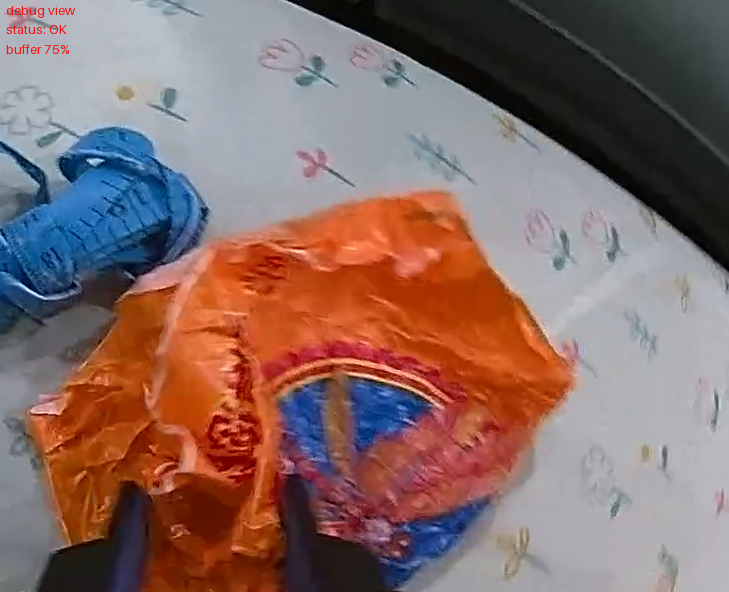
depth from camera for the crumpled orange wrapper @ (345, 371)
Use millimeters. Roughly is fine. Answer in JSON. {"result_mm": 130}
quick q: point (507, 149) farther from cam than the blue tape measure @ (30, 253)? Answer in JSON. {"result": true}
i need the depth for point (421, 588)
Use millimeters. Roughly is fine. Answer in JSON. {"result_mm": 138}
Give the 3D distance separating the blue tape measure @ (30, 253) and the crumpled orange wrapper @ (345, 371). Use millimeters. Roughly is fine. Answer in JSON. {"result_mm": 70}
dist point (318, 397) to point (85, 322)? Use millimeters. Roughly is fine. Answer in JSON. {"result_mm": 55}
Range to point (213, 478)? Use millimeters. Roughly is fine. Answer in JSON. {"result_mm": 100}
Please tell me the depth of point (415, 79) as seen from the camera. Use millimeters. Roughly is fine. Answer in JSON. {"result_mm": 196}
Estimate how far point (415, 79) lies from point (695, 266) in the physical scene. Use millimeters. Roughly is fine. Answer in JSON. {"result_mm": 144}
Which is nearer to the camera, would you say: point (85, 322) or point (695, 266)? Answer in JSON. {"result": "point (85, 322)"}
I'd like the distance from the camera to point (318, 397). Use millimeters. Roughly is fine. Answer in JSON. {"result_mm": 126}
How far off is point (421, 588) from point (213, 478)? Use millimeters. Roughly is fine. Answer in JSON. {"result_mm": 69}
